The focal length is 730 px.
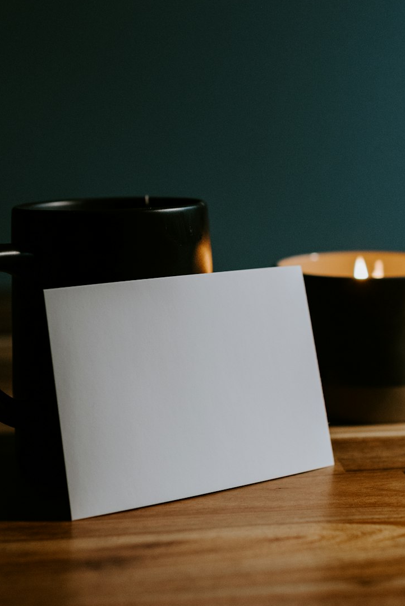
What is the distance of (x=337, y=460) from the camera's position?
42cm

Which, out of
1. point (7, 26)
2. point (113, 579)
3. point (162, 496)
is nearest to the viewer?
point (113, 579)

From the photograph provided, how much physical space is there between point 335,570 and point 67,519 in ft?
0.42

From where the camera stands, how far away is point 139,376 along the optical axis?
0.36 metres

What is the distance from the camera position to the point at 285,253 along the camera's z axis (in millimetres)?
1358

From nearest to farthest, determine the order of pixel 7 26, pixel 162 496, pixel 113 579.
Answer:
1. pixel 113 579
2. pixel 162 496
3. pixel 7 26

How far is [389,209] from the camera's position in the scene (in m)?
1.37

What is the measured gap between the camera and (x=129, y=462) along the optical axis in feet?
1.15

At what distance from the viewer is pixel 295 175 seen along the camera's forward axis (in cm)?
135

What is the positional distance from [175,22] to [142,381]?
1.08 meters

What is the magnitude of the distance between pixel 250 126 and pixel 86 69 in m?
0.31

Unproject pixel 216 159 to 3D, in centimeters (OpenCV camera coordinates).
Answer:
(3, -27, 134)

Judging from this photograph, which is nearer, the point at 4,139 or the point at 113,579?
the point at 113,579

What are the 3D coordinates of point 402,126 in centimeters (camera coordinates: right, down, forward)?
(37, -33, 133)

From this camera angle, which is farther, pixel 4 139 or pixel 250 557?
pixel 4 139

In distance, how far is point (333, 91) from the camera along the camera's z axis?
1.33 metres

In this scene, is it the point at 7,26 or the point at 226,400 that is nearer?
the point at 226,400

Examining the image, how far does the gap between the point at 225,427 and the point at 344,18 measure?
1116 mm

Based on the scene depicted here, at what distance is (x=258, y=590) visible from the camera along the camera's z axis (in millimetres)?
282

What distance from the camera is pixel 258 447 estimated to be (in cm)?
38

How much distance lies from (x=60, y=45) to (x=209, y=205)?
392mm

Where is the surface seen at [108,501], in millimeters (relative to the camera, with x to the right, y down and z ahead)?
(-44, 94, 347)

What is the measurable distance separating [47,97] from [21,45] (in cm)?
10
